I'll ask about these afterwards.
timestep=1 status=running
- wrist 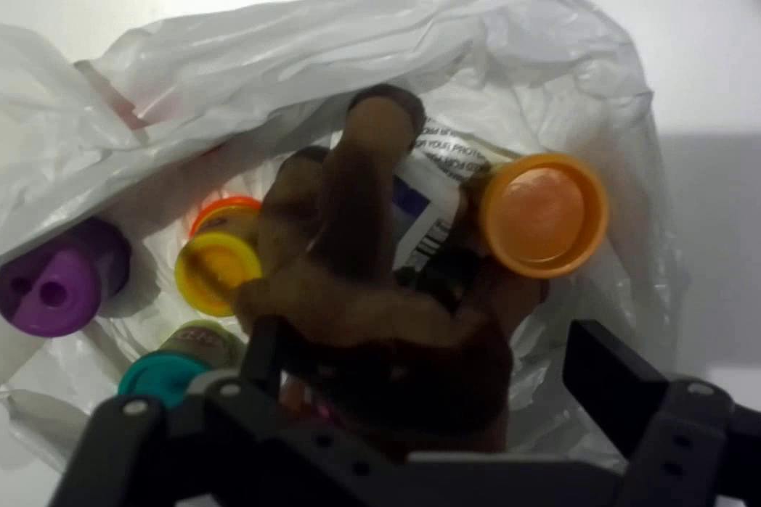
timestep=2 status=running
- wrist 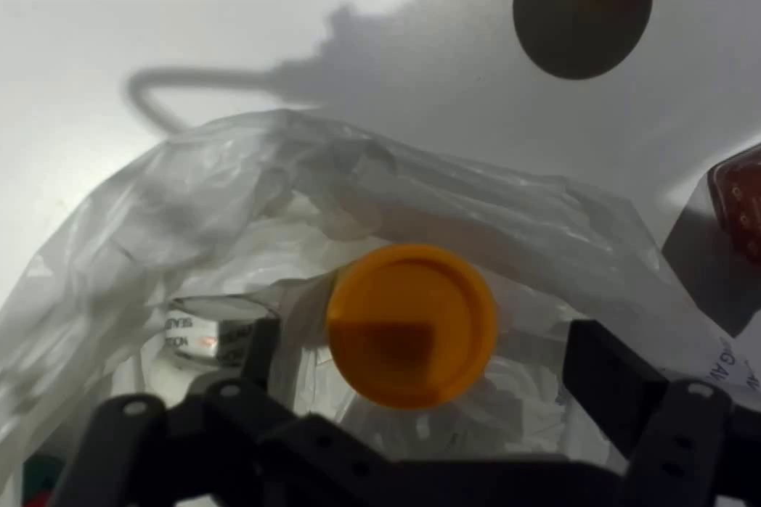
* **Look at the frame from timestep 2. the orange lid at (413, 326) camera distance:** 0.160 m
